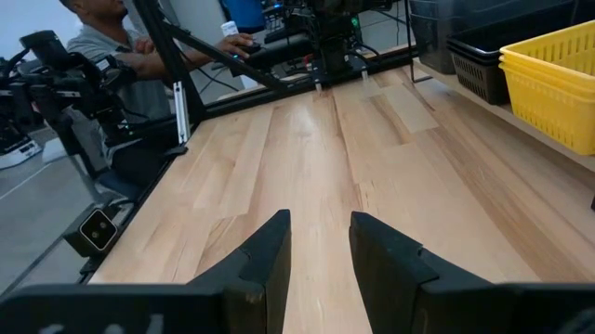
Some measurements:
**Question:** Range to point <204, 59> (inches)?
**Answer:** 28.7 in

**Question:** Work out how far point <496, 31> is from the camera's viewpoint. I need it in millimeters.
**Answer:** 377 mm

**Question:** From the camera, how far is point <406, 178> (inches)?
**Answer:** 13.8 in

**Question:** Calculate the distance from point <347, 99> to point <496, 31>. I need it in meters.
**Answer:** 0.277 m

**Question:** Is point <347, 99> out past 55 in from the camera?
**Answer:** No

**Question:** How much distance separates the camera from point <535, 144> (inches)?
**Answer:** 13.3 in

